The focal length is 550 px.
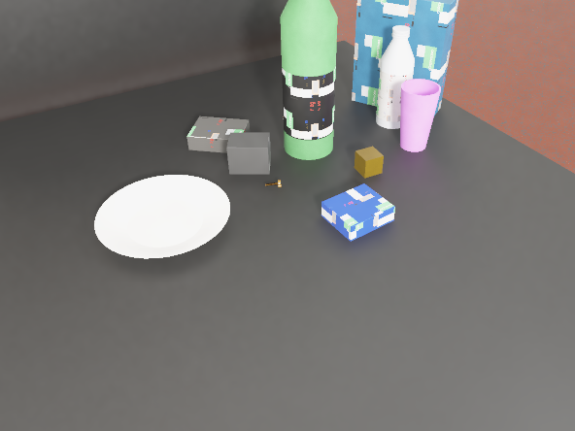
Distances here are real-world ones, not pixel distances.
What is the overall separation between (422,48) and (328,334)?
58.4 centimetres

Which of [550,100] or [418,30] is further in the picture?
[550,100]

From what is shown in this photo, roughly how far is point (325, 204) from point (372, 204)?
0.226 ft

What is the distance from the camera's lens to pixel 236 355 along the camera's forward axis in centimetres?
63.2

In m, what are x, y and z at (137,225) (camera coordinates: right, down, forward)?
(-0.222, 0.015, 0.813)

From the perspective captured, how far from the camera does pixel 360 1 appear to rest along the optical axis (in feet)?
3.242

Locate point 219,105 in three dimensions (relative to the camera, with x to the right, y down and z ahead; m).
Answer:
(-0.137, -0.224, 1.112)

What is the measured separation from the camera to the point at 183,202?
2.805ft

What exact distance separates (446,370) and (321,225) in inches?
11.30

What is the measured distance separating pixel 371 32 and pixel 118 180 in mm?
530

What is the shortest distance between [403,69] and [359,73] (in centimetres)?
13.8

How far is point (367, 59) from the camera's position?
3.433 feet

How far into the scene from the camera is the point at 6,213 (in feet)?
2.791

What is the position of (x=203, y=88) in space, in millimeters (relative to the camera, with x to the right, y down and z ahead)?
(-179, -271, 1172)

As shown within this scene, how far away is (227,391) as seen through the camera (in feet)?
1.954

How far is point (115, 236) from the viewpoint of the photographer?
0.783m

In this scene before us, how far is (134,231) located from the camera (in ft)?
2.635

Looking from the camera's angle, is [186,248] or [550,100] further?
[550,100]

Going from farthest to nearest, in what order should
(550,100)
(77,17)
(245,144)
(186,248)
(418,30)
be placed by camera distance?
(550,100) > (77,17) > (418,30) > (245,144) > (186,248)

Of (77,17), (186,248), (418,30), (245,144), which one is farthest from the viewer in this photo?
(77,17)

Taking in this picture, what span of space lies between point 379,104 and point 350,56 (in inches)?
12.79

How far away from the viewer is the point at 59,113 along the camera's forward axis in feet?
3.605
